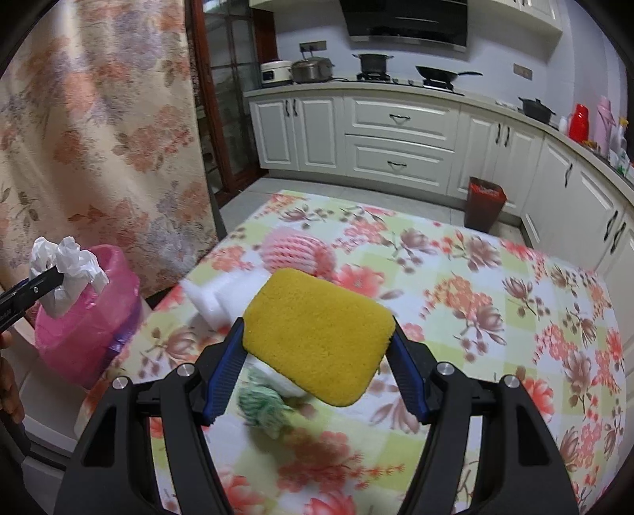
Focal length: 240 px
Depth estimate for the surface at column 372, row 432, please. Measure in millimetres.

Approx. 182 millimeters.

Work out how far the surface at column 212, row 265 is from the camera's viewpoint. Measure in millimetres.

Approx. 369 millimeters.

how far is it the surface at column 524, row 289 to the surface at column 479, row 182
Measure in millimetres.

Approx. 1287 millimeters.

